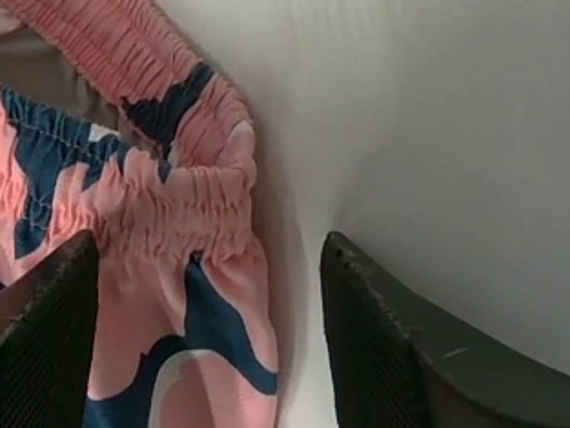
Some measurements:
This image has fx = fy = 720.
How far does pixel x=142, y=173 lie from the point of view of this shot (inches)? 5.5 in or so.
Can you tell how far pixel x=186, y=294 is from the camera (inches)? It's 5.9 in away.
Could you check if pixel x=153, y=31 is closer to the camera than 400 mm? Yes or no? yes
